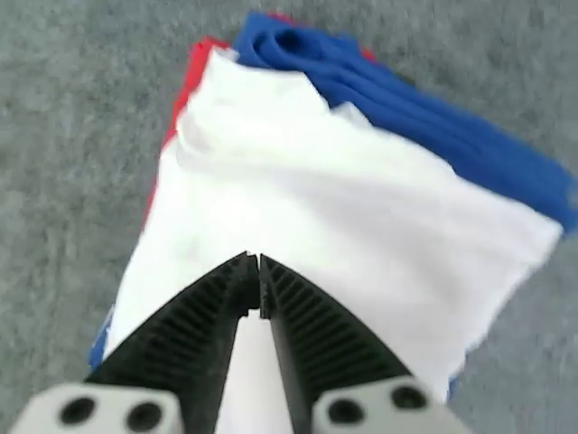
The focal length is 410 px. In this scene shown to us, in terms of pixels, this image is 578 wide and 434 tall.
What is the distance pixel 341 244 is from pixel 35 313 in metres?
0.160

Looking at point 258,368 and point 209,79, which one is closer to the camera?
point 209,79

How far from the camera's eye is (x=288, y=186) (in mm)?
158

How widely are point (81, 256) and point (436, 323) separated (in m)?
0.167

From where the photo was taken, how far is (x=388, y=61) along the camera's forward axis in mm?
211

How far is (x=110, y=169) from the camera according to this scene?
196 mm

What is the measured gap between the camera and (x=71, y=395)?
2.91 inches

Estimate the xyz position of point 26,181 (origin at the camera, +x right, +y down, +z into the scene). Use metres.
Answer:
(-0.119, -0.014, 0.190)

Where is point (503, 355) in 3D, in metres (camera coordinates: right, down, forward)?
(0.150, 0.098, 0.282)

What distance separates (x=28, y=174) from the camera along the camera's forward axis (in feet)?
0.622

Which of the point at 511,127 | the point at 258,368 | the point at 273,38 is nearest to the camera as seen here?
the point at 273,38

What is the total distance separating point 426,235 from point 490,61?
0.409 ft

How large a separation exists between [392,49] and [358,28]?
2.1 centimetres

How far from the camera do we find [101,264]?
8.16 inches

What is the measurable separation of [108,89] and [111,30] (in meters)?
0.025

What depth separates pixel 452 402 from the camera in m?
0.284

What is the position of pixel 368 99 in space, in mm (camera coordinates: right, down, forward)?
(31, -42, 154)

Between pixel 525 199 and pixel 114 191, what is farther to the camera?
pixel 114 191

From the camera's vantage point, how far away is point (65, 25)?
0.178 meters

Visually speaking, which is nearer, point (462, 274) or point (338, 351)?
point (338, 351)

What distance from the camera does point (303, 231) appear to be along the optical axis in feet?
0.533

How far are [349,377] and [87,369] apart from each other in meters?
0.187

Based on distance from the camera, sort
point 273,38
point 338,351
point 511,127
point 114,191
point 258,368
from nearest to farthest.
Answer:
point 338,351 < point 273,38 < point 258,368 < point 114,191 < point 511,127
